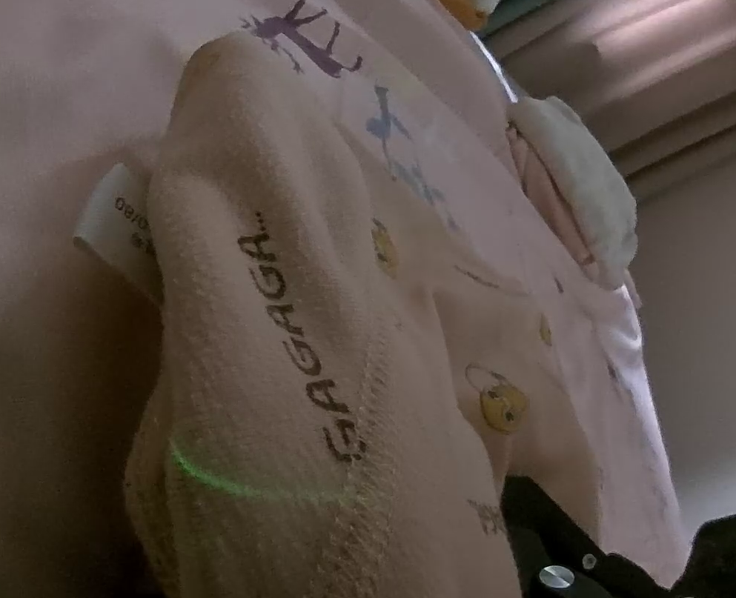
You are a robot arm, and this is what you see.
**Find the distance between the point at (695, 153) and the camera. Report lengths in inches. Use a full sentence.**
The estimated depth of the point at (695, 153) from the camera is 50.1 inches.

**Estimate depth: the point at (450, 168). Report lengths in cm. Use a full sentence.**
The point at (450, 168) is at a depth of 34.7 centimeters.

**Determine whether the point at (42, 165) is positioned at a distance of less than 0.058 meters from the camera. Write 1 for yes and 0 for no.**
0

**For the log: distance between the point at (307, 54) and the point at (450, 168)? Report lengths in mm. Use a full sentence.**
As the crow flies, the point at (307, 54) to the point at (450, 168) is 152 millimeters.

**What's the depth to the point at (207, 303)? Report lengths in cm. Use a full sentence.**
From where the picture was taken, the point at (207, 303) is about 6.4 centimeters away.

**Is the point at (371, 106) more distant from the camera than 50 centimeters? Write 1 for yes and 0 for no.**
0

